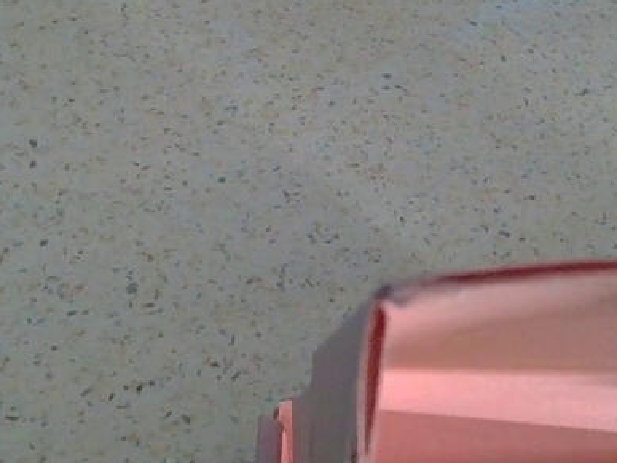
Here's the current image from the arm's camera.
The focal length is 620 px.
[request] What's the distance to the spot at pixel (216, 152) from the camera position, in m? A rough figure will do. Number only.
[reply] 0.27
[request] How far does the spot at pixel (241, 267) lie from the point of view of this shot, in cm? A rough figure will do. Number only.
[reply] 24
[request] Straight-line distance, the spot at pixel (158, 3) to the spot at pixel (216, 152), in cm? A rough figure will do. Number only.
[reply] 11
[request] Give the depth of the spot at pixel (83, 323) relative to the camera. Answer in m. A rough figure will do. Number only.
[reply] 0.21
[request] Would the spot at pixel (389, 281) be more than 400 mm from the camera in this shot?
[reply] No
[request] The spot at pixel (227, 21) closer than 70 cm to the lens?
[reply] Yes
